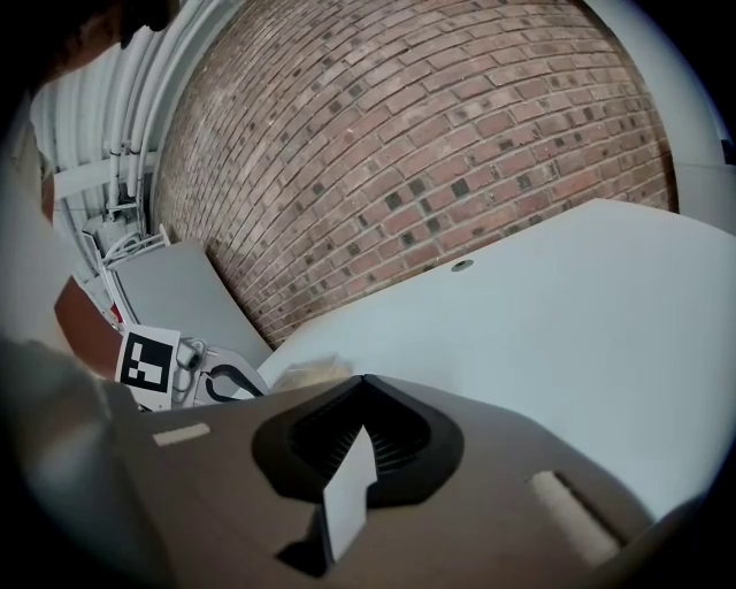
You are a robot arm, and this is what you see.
[request] At which pixel can you see the brick wall, and how far away, in metres?
[reply] (436, 138), 0.350 m
